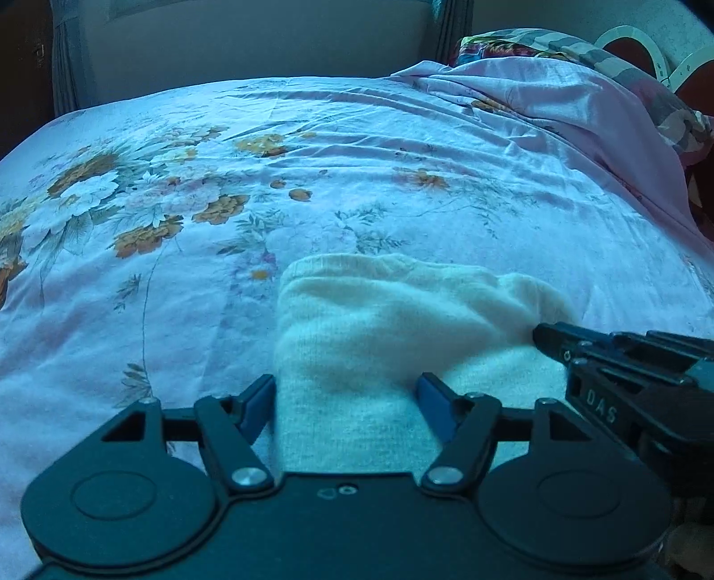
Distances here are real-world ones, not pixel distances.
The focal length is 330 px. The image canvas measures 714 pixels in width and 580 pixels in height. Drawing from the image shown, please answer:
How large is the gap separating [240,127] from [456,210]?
0.331 metres

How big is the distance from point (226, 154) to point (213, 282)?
0.222 m

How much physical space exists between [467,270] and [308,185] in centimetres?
17.3

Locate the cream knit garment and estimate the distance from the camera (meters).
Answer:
(379, 321), 0.154 meters

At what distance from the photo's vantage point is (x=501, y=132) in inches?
20.37

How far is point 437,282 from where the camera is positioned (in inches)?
7.37

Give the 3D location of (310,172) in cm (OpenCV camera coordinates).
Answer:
(-3.8, -13.0, 31.4)

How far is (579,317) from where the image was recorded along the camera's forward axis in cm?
20.2

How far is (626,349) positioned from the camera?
0.124 metres

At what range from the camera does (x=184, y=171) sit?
306mm

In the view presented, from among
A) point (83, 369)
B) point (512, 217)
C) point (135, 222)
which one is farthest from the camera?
point (512, 217)

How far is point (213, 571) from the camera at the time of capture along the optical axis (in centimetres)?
3.5

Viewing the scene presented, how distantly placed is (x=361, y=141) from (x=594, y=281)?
31.0 cm

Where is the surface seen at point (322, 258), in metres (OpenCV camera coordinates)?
(-0.014, -0.023, 0.174)

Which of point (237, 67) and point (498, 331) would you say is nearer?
point (498, 331)

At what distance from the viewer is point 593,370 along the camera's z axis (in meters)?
0.103

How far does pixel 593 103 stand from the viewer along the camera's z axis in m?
0.397

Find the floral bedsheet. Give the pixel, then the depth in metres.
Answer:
(313, 134), 0.394 metres

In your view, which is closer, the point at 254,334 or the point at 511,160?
the point at 254,334
